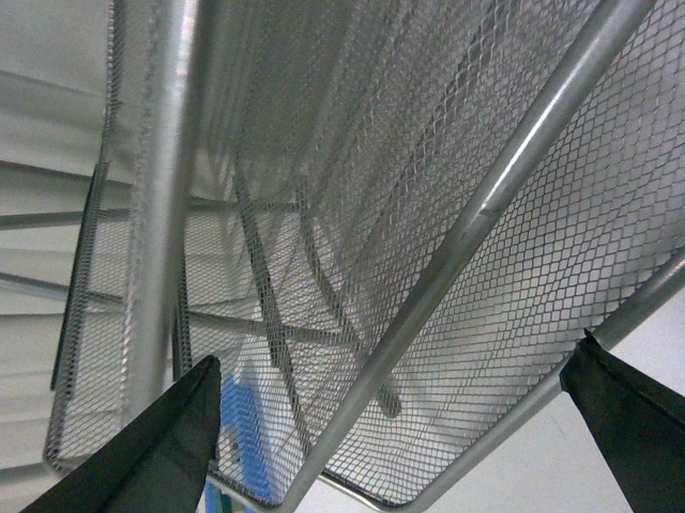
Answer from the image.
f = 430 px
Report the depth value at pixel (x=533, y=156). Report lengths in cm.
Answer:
about 8.3 cm
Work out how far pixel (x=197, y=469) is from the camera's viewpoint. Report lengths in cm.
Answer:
about 8.6 cm
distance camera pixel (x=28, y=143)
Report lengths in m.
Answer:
about 0.344 m
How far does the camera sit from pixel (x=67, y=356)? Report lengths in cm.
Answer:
about 21.4 cm
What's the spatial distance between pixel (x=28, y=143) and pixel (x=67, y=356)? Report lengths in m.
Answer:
about 0.226 m
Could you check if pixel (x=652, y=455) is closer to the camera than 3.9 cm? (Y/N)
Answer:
N
